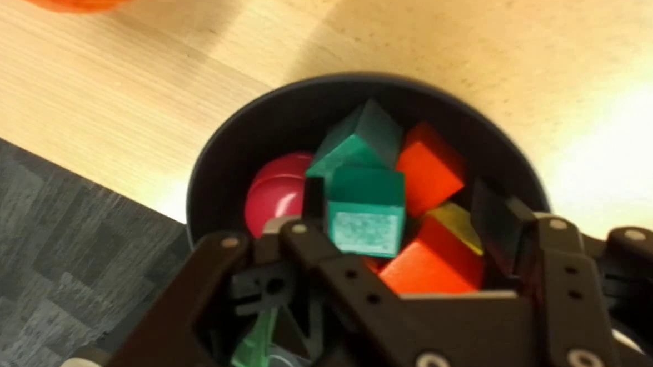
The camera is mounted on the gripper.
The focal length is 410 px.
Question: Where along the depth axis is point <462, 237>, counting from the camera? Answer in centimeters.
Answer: 21

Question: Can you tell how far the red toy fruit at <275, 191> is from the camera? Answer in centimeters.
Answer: 21

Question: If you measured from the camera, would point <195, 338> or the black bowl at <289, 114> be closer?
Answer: point <195, 338>

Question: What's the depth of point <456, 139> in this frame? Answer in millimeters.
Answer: 205

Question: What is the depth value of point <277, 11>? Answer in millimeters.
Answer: 222

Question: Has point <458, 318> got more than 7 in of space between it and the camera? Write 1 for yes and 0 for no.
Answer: 0

